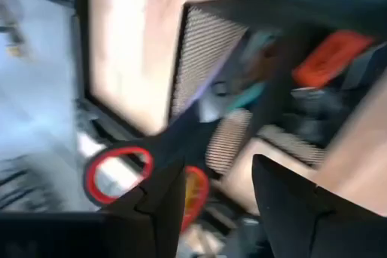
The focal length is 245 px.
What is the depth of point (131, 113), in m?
0.36
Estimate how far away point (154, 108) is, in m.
0.33
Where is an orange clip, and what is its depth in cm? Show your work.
Pixel: (329, 50)
Edges: (320, 44), (343, 70)
Apparent size = sqrt((343 - 320)**2 + (70 - 44)**2) = 35 px
Actual size ~ 2.4 cm
Depth = focal length * actual size / apparent size = 245 * 2.4 / 35 = 16.8 cm
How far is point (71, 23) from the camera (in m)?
0.32
